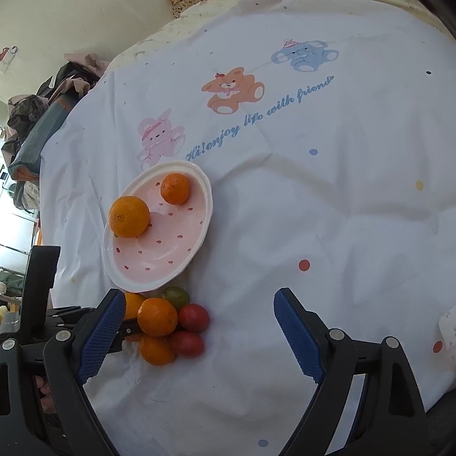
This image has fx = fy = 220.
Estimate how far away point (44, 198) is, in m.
0.468
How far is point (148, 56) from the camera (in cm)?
59.3
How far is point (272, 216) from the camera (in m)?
0.220
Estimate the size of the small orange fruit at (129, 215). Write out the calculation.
True size ~ 6.1 cm
Edges: (129, 195), (129, 237)
Apparent size = 237 - 195 = 42 px
